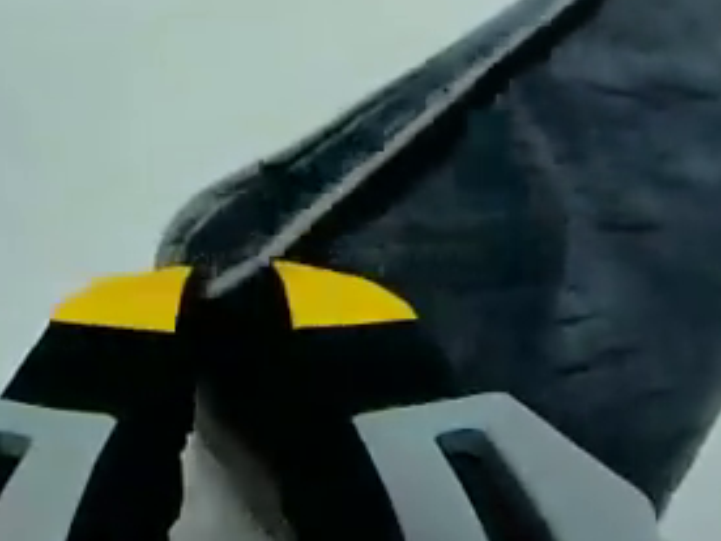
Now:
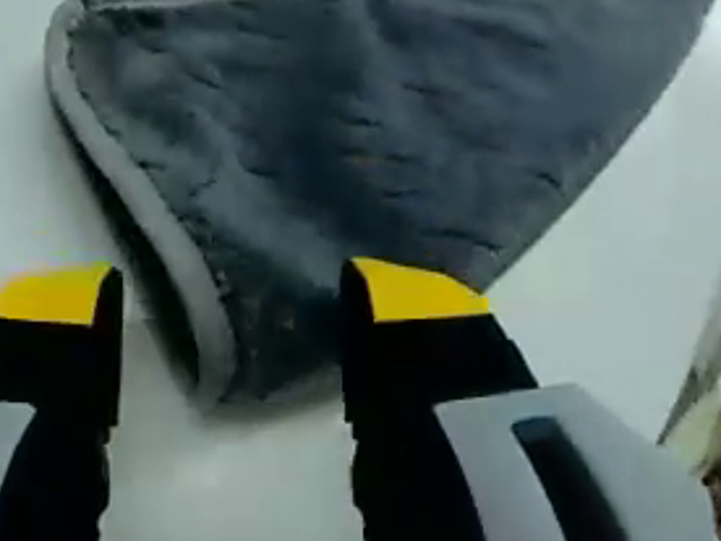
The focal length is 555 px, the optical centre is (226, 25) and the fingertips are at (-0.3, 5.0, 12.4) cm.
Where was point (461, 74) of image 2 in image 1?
[646, 175]
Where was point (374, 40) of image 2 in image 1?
[552, 166]
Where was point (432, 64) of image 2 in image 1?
[616, 173]
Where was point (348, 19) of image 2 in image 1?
[521, 142]
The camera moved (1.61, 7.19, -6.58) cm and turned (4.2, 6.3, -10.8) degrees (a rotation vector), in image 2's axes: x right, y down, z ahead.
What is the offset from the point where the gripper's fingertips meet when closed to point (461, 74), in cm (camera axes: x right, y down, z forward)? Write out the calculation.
Same point in image 1: (646, 175)
Lens distortion: too large to triangulate
Estimated depth ≈ 22.8 cm
Right of the camera ≈ 10.3 cm
Down from the camera ≈ 2.1 cm
From the fingertips = (right, down, depth) - fingertips = (10.3, 2.1, 22.8) - (-0.3, 5.0, 12.4) = (10.6, -2.9, 10.4) cm
Between the fingers? no
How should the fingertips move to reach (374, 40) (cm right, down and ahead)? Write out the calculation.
Same point in image 1: (552, 166)
Lens distortion: too large to triangulate
Estimated depth ≈ 23.7 cm
Right of the camera ≈ 6.5 cm
Down from the camera ≈ 0.6 cm
From the fingertips = (right, down, depth) - fingertips = (6.5, 0.6, 23.7) - (-0.3, 5.0, 12.4) = (6.8, -4.4, 11.3) cm
Between the fingers? no
